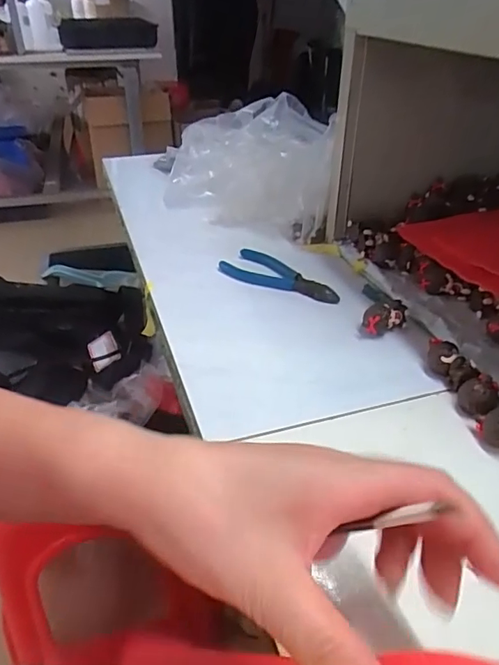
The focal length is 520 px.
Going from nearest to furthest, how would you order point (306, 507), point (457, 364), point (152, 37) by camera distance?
point (306, 507), point (457, 364), point (152, 37)

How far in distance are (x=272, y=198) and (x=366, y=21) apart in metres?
0.219

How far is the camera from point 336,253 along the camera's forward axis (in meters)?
0.562

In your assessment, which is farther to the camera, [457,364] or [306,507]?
[457,364]

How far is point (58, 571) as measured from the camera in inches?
42.61

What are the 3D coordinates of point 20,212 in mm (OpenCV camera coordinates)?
(-1166, -609, 2657)

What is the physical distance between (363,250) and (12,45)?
224.2 centimetres

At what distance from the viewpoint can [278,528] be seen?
7.27 inches

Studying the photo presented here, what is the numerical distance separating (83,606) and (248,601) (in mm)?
1046

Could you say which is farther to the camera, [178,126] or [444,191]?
[178,126]

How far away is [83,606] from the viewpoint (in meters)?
1.054

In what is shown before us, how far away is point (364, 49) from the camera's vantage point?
0.445 metres

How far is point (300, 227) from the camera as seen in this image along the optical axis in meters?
0.592

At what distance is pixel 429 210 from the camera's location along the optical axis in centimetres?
54.9

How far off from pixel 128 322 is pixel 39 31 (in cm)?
227.4

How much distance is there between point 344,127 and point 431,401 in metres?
0.295

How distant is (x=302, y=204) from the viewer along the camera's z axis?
595 mm

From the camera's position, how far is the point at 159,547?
188mm

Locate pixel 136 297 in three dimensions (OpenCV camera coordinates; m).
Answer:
(-0.160, -0.050, 0.740)

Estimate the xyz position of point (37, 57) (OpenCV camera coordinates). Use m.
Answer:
(-0.930, -1.205, 2.285)

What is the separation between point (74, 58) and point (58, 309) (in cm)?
189.5

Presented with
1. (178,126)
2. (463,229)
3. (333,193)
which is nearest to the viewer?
(463,229)

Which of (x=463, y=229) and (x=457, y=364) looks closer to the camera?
(x=457, y=364)
